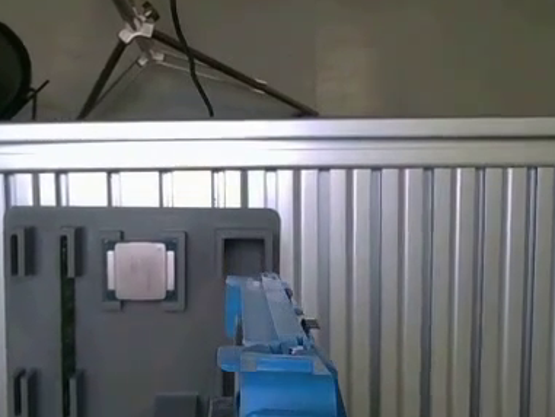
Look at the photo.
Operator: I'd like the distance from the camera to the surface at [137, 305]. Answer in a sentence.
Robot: The surface at [137, 305] is at a depth of 16.5 inches.
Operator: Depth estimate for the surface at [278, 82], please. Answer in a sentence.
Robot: From the lens, the surface at [278, 82] is about 49.3 inches away.
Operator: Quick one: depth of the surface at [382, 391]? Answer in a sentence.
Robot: The surface at [382, 391] appears at a camera distance of 17.7 inches.
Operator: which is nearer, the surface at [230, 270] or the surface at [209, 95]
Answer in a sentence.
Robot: The surface at [230, 270] and the surface at [209, 95] differ in depth, and the closer of them is the surface at [230, 270].
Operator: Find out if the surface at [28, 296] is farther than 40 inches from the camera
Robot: no
